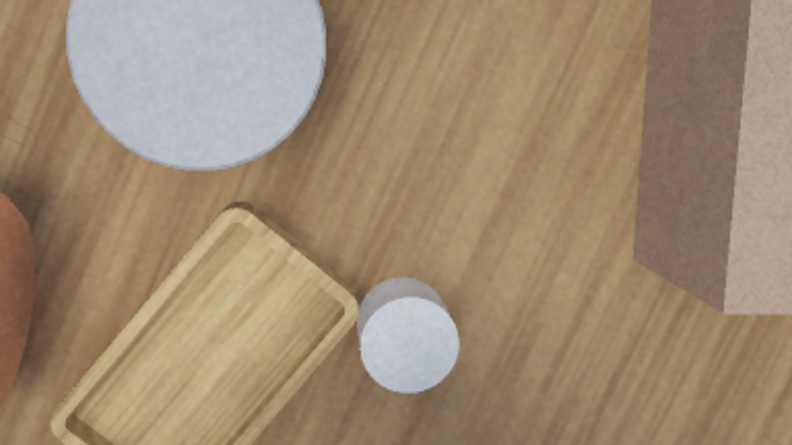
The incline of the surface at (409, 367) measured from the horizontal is 0°.
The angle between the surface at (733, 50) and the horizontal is 90°.
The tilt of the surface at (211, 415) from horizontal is 0°.
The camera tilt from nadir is 11°.
